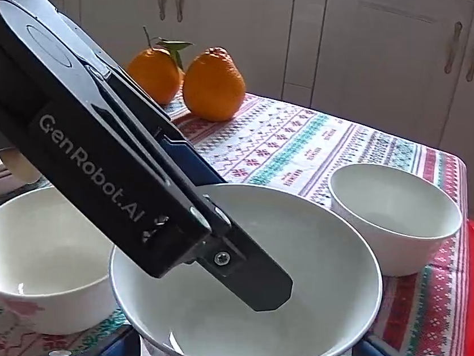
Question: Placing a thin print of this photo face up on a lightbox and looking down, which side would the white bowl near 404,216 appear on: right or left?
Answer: right

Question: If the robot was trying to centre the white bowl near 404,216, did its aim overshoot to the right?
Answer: no

